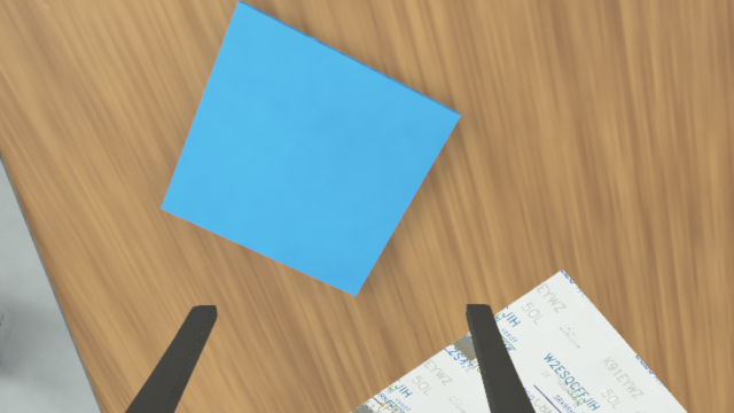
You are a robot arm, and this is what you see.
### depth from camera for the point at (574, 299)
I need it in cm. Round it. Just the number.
28

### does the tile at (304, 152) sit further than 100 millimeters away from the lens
yes

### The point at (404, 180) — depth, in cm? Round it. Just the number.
25

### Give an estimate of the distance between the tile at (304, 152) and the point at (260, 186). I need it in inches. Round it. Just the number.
1

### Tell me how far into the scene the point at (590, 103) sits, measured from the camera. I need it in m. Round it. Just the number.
0.24

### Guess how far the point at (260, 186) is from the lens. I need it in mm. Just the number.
253

